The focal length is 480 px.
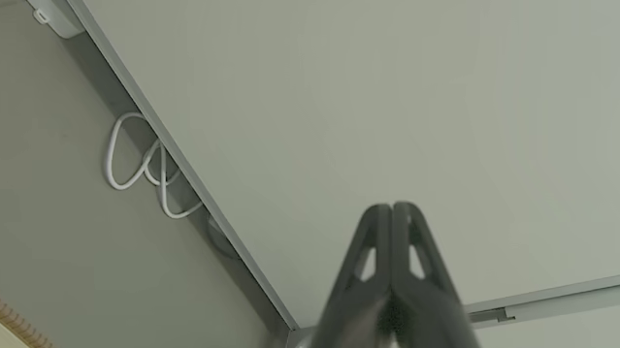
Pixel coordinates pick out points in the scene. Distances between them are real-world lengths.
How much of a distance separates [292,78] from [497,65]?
0.29 metres

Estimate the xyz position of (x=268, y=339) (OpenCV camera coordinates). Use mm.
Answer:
(-83, 349, 1022)

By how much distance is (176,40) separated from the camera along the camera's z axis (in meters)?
0.70

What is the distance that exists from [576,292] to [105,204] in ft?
2.65

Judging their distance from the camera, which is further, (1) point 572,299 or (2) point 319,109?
(1) point 572,299

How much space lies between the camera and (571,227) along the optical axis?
0.73 metres

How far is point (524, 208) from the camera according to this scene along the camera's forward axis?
0.73 metres

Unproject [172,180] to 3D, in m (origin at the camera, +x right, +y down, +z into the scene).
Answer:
(-0.231, 0.012, 0.881)

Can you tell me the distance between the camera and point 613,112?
0.61 m

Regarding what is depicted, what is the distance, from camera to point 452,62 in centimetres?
63.2

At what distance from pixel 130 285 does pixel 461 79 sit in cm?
56.6

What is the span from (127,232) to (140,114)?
20.9 cm

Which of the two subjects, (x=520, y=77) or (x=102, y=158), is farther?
(x=102, y=158)

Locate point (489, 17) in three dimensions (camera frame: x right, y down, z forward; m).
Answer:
(0.233, -0.206, 0.591)

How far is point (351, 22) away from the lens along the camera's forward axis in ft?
2.08

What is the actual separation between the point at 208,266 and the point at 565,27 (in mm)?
716

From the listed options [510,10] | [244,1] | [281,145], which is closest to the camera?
[510,10]

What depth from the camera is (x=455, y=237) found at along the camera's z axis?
2.594ft

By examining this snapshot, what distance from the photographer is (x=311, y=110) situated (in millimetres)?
718

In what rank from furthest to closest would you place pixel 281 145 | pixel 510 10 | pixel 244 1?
pixel 281 145 → pixel 244 1 → pixel 510 10

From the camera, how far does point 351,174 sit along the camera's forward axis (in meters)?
0.77

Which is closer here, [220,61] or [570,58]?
[570,58]

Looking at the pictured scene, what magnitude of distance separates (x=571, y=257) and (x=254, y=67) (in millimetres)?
613
